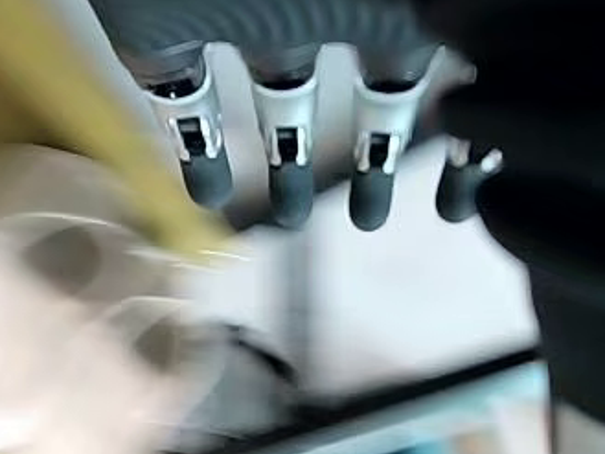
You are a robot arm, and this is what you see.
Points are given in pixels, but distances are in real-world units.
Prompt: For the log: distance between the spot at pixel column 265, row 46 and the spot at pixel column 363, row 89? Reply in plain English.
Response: 0.041 m or so.

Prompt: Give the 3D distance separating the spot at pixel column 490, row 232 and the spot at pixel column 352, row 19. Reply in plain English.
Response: Roughly 0.035 m in a straight line.

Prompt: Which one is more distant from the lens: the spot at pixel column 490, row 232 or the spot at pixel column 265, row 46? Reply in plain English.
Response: That would be the spot at pixel column 265, row 46.

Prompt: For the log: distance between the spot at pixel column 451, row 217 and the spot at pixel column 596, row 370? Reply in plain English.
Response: They're about 0.054 m apart.

